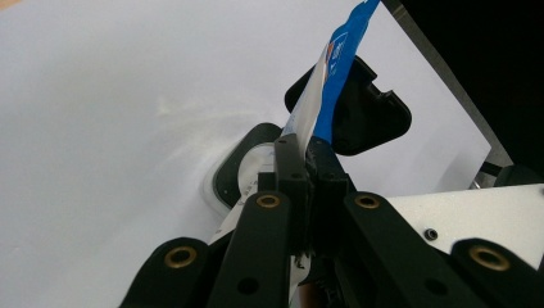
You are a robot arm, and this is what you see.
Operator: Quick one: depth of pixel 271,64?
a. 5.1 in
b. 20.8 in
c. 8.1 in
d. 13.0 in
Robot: d
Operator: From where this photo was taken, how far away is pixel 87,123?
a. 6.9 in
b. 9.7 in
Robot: b
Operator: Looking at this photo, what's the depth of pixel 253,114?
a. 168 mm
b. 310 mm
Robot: b
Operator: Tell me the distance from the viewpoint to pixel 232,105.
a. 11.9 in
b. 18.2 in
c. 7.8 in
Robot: a
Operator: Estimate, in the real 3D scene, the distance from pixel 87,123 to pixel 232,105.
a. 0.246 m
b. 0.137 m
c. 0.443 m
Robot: b
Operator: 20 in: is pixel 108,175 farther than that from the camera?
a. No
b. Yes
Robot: a
